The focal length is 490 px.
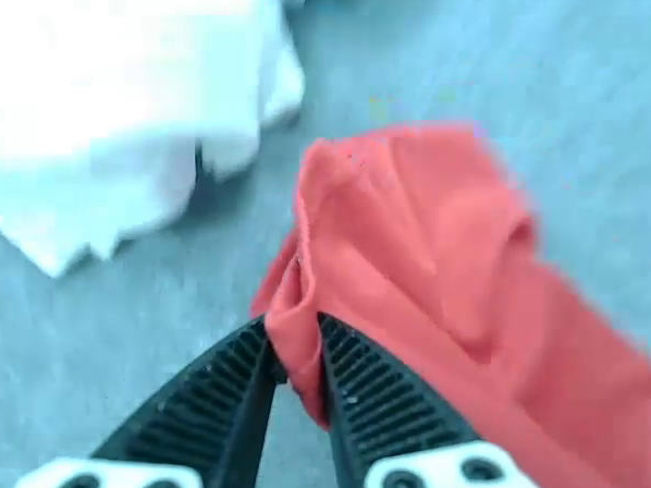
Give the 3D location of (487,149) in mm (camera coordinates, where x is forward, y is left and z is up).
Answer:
(256, -83, 49)

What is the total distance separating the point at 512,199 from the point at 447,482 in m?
0.191

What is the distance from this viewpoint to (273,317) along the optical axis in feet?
0.390

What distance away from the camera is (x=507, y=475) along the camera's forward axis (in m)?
0.072

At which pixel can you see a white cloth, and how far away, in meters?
(118, 101), 0.167 meters

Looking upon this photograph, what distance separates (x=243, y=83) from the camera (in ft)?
0.602

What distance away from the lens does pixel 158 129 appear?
6.62 inches

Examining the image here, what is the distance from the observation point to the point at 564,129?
266mm

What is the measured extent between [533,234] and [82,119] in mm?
206

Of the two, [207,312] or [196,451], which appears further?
[207,312]

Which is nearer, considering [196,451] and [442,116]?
[196,451]

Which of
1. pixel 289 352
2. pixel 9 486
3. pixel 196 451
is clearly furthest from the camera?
pixel 9 486

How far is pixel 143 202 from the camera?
19.1 cm

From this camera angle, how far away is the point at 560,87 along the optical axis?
266 millimetres

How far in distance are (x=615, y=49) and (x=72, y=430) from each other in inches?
13.34

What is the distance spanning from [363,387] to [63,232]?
0.555 feet

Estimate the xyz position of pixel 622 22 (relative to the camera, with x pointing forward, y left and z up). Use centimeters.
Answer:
(27.0, -16.2, 12.1)

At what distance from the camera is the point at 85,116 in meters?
0.168
